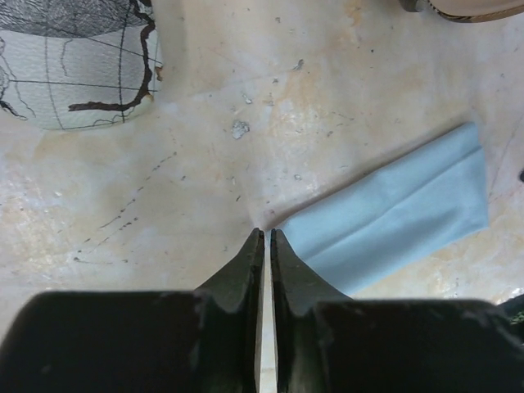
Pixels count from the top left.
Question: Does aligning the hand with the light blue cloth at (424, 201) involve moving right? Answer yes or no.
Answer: yes

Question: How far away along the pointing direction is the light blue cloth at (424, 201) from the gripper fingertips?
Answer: roughly 1.6in

